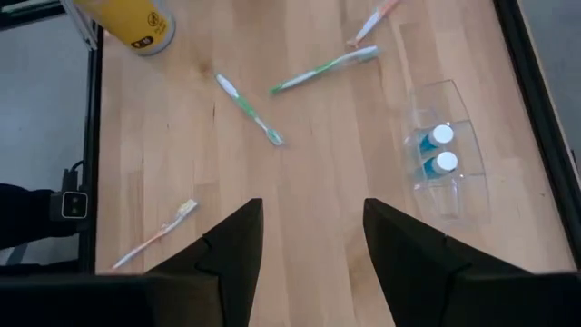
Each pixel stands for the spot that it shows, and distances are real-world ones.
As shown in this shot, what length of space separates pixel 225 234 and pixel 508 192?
464 millimetres

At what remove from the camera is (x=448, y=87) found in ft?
1.482

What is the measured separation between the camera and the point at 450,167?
337mm

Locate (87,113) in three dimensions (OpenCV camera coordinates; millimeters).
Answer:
(-389, -94, 563)

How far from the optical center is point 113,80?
0.571m

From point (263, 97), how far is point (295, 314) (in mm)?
345

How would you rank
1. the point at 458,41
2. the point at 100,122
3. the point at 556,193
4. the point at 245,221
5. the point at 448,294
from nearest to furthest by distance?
the point at 448,294
the point at 245,221
the point at 556,193
the point at 458,41
the point at 100,122

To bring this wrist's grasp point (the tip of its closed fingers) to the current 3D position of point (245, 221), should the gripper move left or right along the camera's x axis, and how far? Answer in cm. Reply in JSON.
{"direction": "left", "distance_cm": 2.3}

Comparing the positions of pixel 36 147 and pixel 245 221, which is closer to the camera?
pixel 245 221

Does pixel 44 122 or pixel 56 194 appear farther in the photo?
pixel 44 122

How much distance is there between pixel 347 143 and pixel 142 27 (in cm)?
40.1

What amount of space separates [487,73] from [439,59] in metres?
0.071

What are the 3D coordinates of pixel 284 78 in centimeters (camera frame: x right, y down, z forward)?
(-0.8, -14.2, 50.4)

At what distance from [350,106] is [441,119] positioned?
0.137m

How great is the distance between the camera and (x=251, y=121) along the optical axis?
0.499m

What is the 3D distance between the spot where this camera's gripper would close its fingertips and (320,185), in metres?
0.350

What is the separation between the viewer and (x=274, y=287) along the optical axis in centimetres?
43.8

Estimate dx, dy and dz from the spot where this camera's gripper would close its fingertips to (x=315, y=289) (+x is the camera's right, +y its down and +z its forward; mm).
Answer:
(28, 167, 318)

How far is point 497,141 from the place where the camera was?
423 mm

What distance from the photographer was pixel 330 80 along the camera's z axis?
489 mm

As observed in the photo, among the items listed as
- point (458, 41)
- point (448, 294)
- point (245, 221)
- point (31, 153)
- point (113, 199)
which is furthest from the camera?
point (31, 153)

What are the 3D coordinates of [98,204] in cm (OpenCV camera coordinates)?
(-34.0, 7.7, 52.1)

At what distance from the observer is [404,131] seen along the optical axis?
1.478 ft

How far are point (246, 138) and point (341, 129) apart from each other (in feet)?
0.518

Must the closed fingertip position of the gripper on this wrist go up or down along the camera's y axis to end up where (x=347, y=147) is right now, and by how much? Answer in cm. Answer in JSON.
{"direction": "up", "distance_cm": 4.1}

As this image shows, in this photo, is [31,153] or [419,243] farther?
[31,153]

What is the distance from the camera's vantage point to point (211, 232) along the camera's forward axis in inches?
2.94
